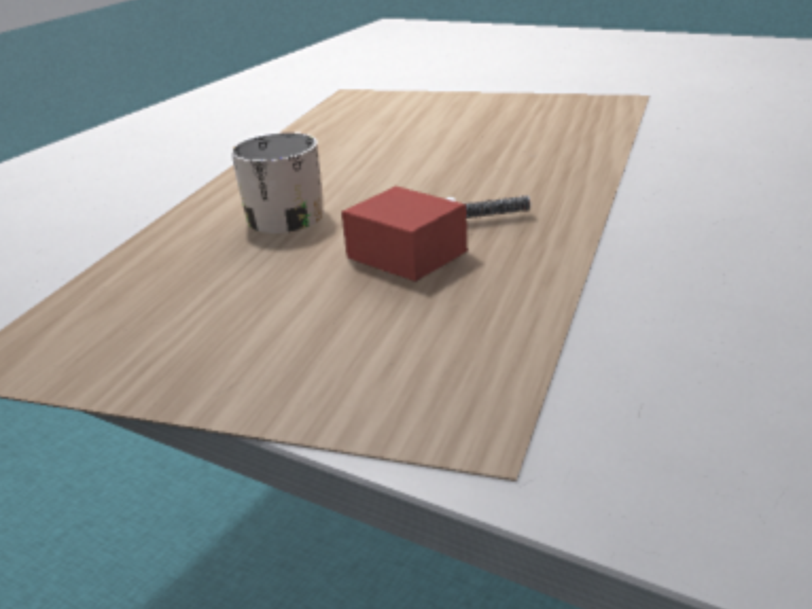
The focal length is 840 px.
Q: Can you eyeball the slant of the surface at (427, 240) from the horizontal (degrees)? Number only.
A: 89
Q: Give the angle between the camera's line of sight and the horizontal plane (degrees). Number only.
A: 29
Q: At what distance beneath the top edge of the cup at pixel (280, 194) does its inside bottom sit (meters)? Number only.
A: 0.053
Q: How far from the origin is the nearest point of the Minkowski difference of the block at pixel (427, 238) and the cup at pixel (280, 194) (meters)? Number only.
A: 0.061
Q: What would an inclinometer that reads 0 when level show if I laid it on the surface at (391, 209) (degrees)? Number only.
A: 0
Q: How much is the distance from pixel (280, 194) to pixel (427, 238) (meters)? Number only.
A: 0.131
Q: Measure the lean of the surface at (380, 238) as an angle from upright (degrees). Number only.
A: 0
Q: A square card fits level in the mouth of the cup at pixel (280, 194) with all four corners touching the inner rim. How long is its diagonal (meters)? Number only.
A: 0.059
